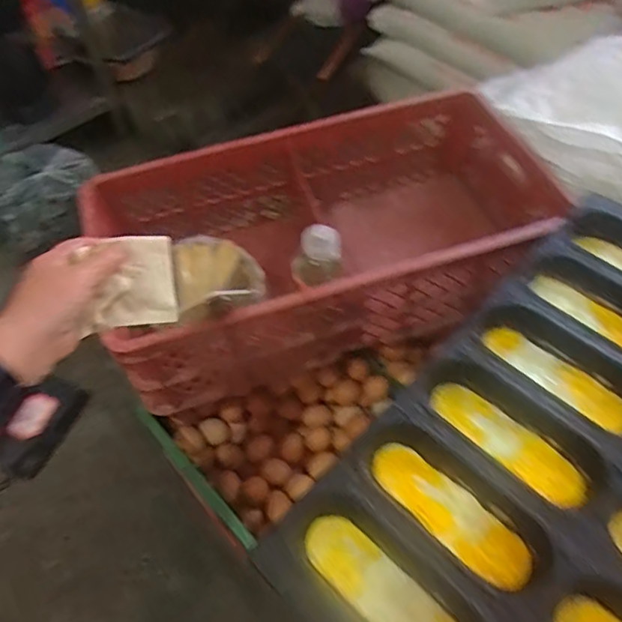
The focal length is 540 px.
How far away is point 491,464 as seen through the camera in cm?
51.3

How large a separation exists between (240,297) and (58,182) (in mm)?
1169

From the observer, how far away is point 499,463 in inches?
20.48

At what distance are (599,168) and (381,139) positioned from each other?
347 mm

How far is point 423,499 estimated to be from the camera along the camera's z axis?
1.699 feet

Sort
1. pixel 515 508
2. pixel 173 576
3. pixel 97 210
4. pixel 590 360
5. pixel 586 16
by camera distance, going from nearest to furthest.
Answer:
pixel 515 508
pixel 590 360
pixel 97 210
pixel 173 576
pixel 586 16

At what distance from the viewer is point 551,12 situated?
153.7 cm

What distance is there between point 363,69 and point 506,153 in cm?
126.5

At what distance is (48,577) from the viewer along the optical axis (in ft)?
3.898

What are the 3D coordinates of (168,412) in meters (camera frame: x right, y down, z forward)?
(-0.205, 0.147, 0.783)

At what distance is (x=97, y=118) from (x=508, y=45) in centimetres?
146.2

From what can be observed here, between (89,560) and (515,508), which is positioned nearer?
(515,508)

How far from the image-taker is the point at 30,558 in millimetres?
1195

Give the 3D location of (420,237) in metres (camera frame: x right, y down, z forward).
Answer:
(0.185, -0.124, 0.920)

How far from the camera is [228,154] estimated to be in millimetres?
844

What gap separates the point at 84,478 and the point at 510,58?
1.754 metres

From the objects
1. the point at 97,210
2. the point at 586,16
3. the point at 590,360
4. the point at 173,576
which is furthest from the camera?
the point at 586,16

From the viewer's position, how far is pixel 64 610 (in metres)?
1.142

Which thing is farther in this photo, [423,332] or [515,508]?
[423,332]

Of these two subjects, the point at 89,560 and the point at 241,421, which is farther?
the point at 89,560

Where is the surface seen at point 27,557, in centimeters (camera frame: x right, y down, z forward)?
(-62.6, 54.5, 119.5)

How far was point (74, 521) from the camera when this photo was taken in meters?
1.238

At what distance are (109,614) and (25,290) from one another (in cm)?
100.1
